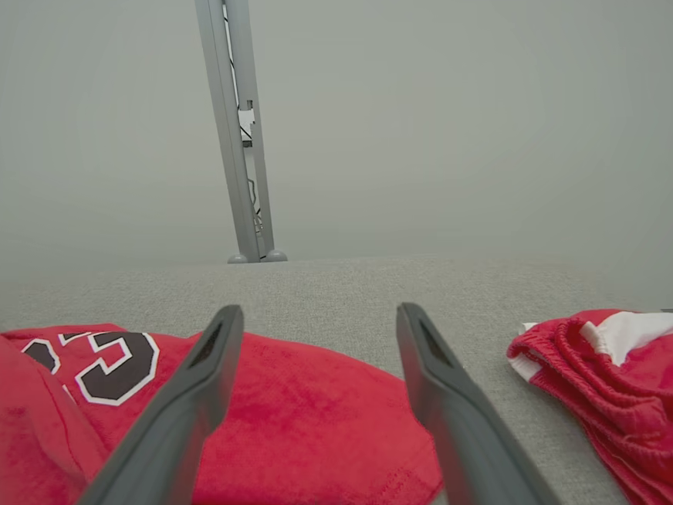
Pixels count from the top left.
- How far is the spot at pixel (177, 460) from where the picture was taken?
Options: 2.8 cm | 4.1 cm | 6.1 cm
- 6.1 cm
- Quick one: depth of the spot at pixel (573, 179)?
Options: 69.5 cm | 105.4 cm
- 69.5 cm
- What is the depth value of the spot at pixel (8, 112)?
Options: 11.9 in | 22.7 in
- 22.7 in
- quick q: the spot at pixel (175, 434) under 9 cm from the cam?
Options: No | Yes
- Yes
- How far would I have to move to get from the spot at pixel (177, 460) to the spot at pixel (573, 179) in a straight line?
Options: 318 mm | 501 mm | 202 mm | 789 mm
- 789 mm
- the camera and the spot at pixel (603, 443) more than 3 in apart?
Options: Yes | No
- Yes
